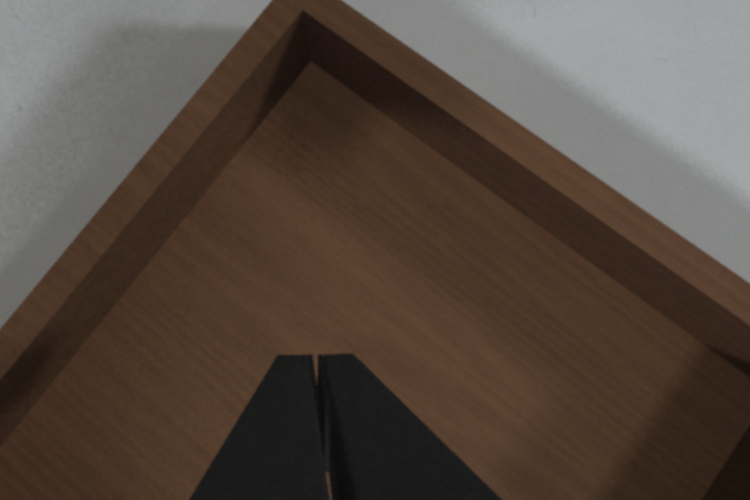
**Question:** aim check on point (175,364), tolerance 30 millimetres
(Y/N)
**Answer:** N

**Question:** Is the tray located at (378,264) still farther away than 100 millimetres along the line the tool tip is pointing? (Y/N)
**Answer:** N

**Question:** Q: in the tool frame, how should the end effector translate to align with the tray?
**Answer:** Slide 21 millimetres right and 1 millimetre up.

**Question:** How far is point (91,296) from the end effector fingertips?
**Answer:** That's about 72 millimetres.

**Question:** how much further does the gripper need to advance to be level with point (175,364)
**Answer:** About 64 millimetres, forward only.

